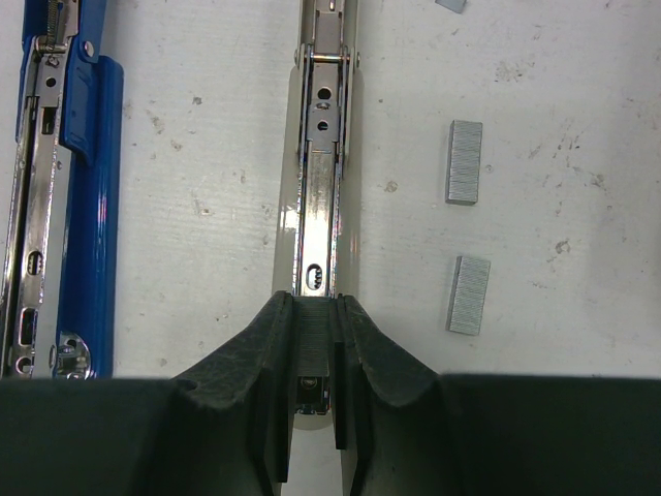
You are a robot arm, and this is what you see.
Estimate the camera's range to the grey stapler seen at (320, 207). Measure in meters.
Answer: 0.172
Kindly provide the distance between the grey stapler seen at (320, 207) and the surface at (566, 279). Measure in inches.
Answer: 4.4
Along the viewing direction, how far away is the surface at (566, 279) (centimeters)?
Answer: 19.3
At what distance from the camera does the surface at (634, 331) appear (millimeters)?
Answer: 191
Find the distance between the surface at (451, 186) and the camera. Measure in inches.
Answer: 7.5
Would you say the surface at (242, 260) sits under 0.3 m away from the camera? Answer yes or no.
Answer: Yes.
